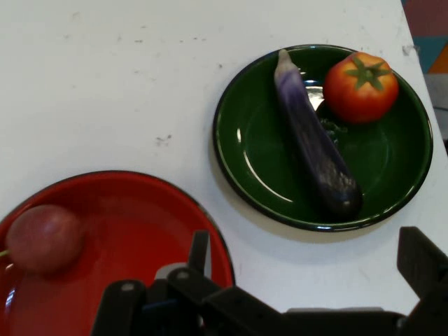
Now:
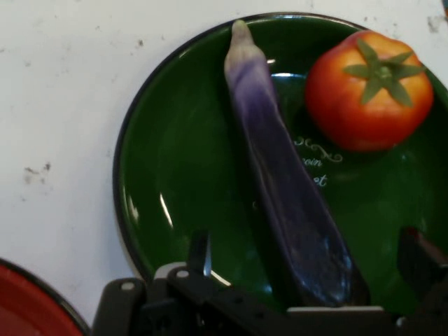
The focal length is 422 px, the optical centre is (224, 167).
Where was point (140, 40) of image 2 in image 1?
[220, 65]
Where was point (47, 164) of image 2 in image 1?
[169, 135]
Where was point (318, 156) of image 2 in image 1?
[332, 128]
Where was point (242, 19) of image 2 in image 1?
[284, 49]
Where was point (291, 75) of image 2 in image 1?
[315, 81]
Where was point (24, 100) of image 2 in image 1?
[153, 100]
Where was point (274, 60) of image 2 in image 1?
[305, 72]
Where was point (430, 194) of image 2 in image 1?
[403, 148]
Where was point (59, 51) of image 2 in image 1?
[171, 72]
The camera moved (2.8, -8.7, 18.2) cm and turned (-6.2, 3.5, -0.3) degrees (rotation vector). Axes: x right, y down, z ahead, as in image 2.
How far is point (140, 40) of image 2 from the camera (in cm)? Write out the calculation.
In image 1: (220, 65)
Lens distortion: small
Without the rotation = (220, 65) rotated by (6.2, -3.5, 0.3) degrees = (194, 15)
Shift in x = 194 - 140 = 54 px
Pixels from centre = 194 - 224 = -30 px
Depth = (focal length * move right - pixels from centre * move ahead) / shift = (422 * 2.8 - (-30) * 18.2) / 54 = (1181.6 - (-546)) / 54 = 1727.6 / 54 = 32.0 cm
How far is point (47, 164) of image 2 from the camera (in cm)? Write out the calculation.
In image 1: (169, 135)
Lens distortion: small
Without the rotation = (169, 135) rotated by (6.2, -3.5, 0.3) degrees = (142, 88)
Shift in x = 142 - 47 = 95 px
Pixels from centre = 142 - 224 = -82 px
Depth = (focal length * move right - pixels from centre * move ahead) / shift = (422 * 2.8 - (-82) * 18.2) / 95 = (1181.6 - (-1492.4)) / 95 = 2674 / 95 = 28.1 cm
